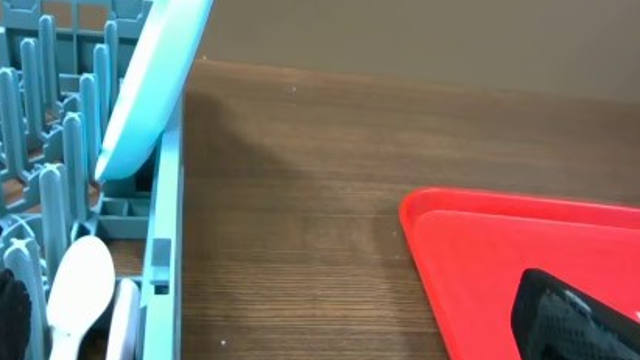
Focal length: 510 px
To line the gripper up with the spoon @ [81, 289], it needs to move 9.3 cm left.
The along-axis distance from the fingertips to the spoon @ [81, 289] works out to 11.4 cm.
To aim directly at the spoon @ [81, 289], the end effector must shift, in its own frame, down.
